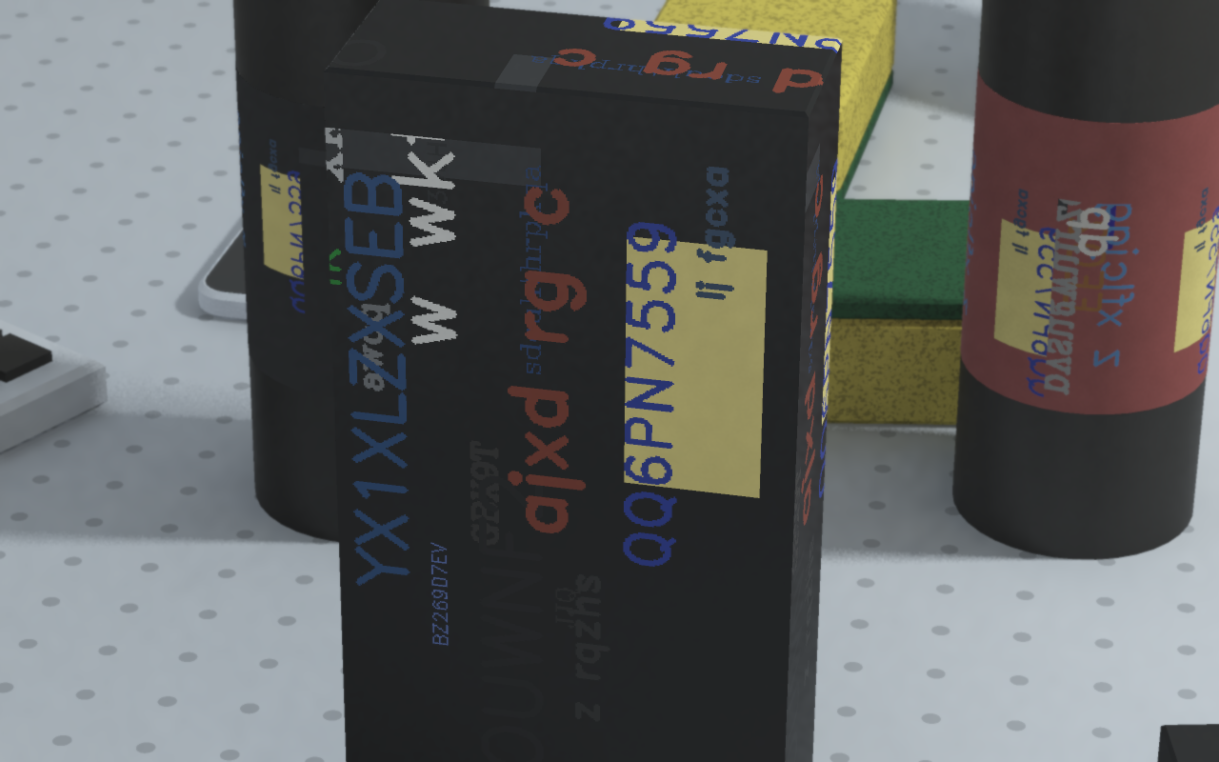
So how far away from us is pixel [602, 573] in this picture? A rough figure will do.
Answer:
It's 68 centimetres away.
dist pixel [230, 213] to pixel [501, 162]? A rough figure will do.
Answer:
Just about 39 centimetres.
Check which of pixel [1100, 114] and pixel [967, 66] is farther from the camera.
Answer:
pixel [967, 66]
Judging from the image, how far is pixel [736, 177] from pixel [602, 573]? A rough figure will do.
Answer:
Just about 9 centimetres.
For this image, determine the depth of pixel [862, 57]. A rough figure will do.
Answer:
104 centimetres.
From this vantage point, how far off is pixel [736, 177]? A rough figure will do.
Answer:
That's 63 centimetres.
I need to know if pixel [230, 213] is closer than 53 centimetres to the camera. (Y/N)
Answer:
N
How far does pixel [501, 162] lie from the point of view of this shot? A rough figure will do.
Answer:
Pixel [501, 162] sits about 64 centimetres away.
